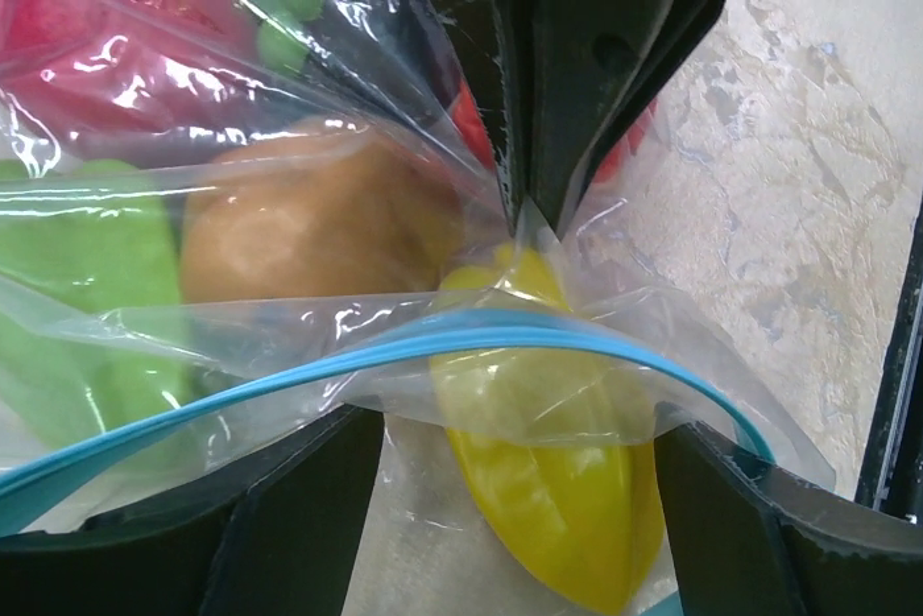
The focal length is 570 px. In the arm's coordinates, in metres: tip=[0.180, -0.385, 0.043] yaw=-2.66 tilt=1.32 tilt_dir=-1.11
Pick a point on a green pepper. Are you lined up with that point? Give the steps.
Green pepper: at (77, 240)
Going straight down, the gripper lands at: (515, 413)
Error right in the picture: about -0.112 m
Error up in the picture: about 0.035 m
Picture right, in the arm's axes = (cos(yaw), sin(yaw)) = (cos(-2.66), sin(-2.66)) = (-0.886, -0.463)
Picture up, in the arm's axes = (-sin(yaw), cos(yaw)) = (0.463, -0.886)
Move = error right * picture right + error up * picture up = -0.112 * (-0.886, -0.463) + 0.035 * (0.463, -0.886) = (0.115, 0.021) m
New position = tip + move = (0.180, -0.385) + (0.115, 0.021) = (0.295, -0.364) m
Length of the move = sqrt(0.115^2 + 0.021^2) = 0.117 m
Lined up (within 0.02 m)? 0.117 >= 0.02, so no
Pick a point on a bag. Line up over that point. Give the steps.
Bag: at (243, 231)
Going straight down, the gripper lands at: (515, 413)
Error right in the picture: about -0.066 m
Error up in the picture: about 0.031 m
Picture right, in the arm's axes = (cos(yaw), sin(yaw)) = (cos(-2.66), sin(-2.66)) = (-0.886, -0.463)
Picture up, in the arm's axes = (-sin(yaw), cos(yaw)) = (0.463, -0.886)
Move = error right * picture right + error up * picture up = -0.066 * (-0.886, -0.463) + 0.031 * (0.463, -0.886) = (0.073, 0.003) m
New position = tip + move = (0.180, -0.385) + (0.073, 0.003) = (0.253, -0.382) m
Length of the move = sqrt(0.073^2 + 0.003^2) = 0.073 m
Lined up already (within 0.02 m)? 0.073 >= 0.02, so no
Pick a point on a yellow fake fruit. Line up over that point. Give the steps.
Yellow fake fruit: at (566, 497)
Going straight down, the gripper lands at: (515, 413)
Error right in the picture: about 0.010 m
Error up in the picture: about -0.024 m
Picture right, in the arm's axes = (cos(yaw), sin(yaw)) = (cos(-2.66), sin(-2.66)) = (-0.886, -0.463)
Picture up, in the arm's axes = (-sin(yaw), cos(yaw)) = (0.463, -0.886)
Move = error right * picture right + error up * picture up = 0.010 * (-0.886, -0.463) + (-0.024) * (0.463, -0.886) = (-0.020, 0.017) m
New position = tip + move = (0.180, -0.385) + (-0.020, 0.017) = (0.160, -0.368) m
Length of the move = sqrt((-0.020)^2 + 0.017^2) = 0.026 m
Lined up already (within 0.02 m)? 0.026 >= 0.02, so no
